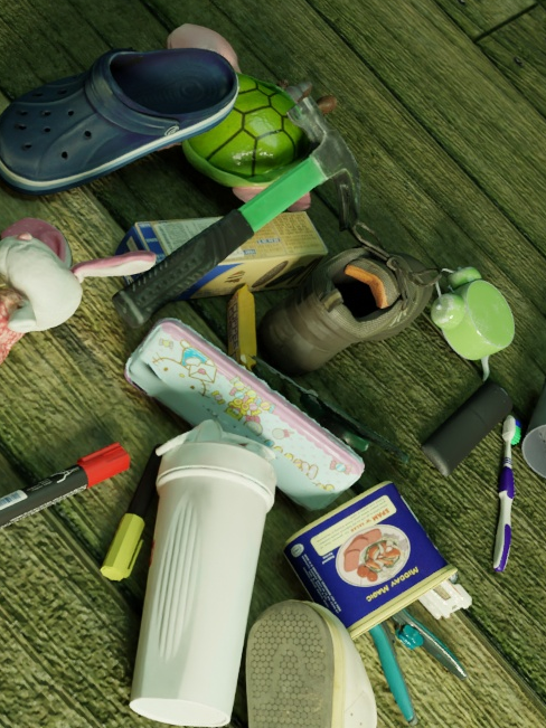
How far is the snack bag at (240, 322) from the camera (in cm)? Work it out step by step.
Edge pixels: (244, 285), (244, 366)
Physical size across the line of sight ≈ 7.6 cm
Apparent size = 366 − 285 = 81 px
Focal length ≈ 1030 px
Distance = focal length × physical size / apparent size = 1030 × 7.6 / 81 = 96.6 cm
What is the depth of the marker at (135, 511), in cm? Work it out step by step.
Edge pixels: (160, 458), (109, 580)
Physical size across the line of sight ≈ 10.5 cm
Apparent size = √((160 − 109)² + (580 − 458)²) = 132 px
Distance = focal length × physical size / apparent size = 1030 × 10.5 / 132 = 81.9 cm
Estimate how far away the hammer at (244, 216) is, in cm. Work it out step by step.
Edge pixels: (324, 106), (121, 319)
Physical size across the line of sight ≈ 26.9 cm
Apparent size = √((324 − 121)² + (319 − 106)²) = 294 px
Distance = focal length × physical size / apparent size = 1030 × 26.9 / 294 = 94.2 cm
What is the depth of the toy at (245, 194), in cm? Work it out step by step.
Edge pixels: (194, 24), (291, 211)
Physical size across the line of sight ≈ 21.7 cm
Apparent size = √((291 − 194)² + (211 − 24)²) = 211 px
Distance = focal length × physical size / apparent size = 1030 × 21.7 / 211 = 105.9 cm
